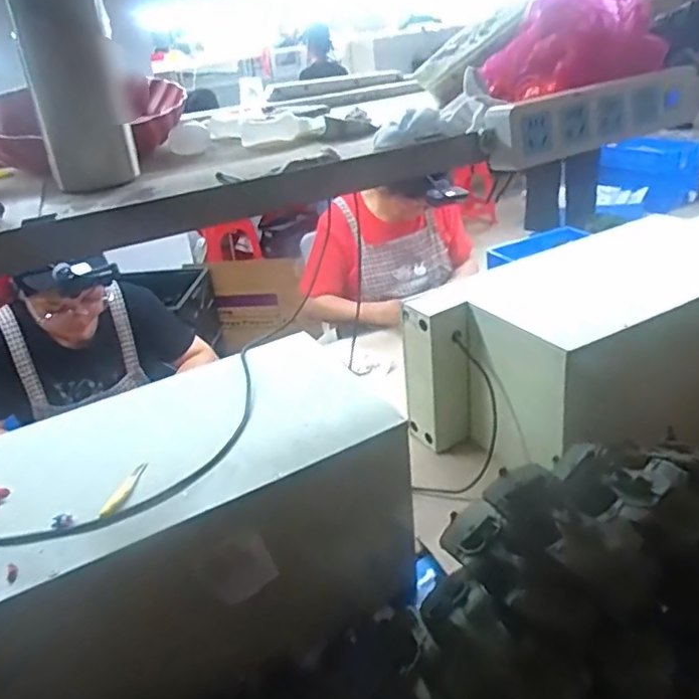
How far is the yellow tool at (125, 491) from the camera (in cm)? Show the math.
Edges: (147, 464), (100, 519)
Real size parallel to the image plane ≈ 8.2 cm
Size in the image = √((147 − 100)² + (519 − 464)²) = 72 px
Focal length ≈ 590 px
Depth = focal length × real size ÷ size in the image = 590 × 8.2 ÷ 72 = 67.2 cm
